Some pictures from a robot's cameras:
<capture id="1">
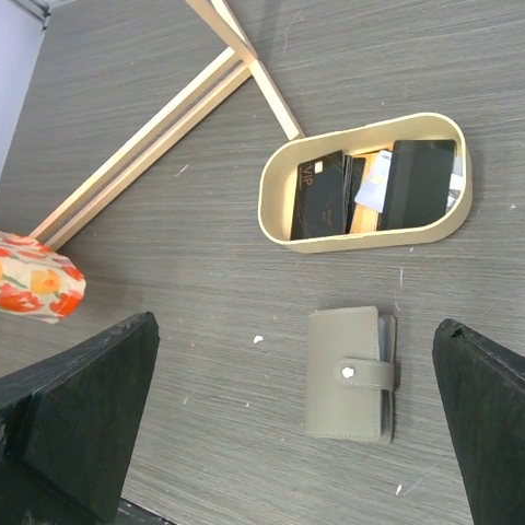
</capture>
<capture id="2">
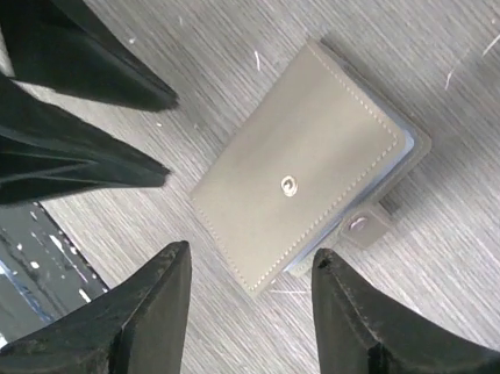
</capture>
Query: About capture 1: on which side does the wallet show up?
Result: right
